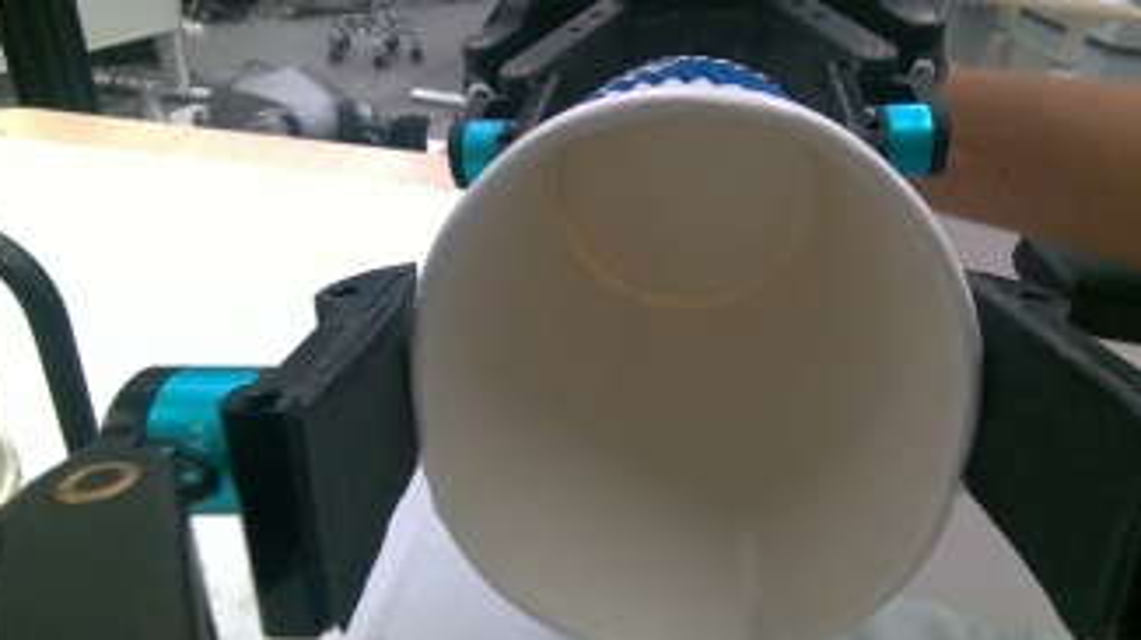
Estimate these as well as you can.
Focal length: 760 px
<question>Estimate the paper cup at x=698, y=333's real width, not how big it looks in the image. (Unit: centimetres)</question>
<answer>7.0</answer>
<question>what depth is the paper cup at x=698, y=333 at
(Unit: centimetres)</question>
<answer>14.7</answer>
